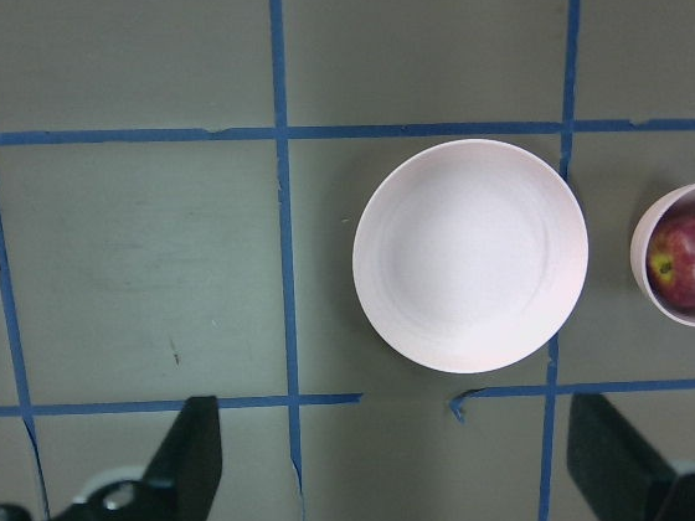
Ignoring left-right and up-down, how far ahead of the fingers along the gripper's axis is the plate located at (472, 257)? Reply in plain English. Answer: 34.2 cm.
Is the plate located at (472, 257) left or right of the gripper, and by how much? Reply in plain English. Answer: 8.4 cm right, approximately.
